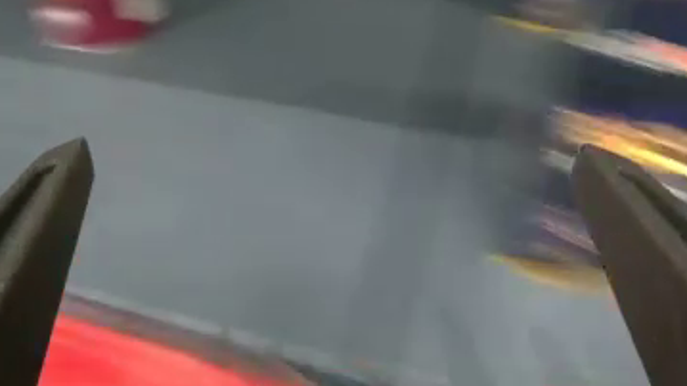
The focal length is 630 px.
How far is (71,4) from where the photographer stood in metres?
0.330

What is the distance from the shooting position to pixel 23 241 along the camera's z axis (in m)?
0.092

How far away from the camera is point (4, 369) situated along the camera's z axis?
8.1 centimetres

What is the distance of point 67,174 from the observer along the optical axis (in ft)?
0.360

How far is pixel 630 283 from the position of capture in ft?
0.356

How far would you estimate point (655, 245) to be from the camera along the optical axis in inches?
3.99
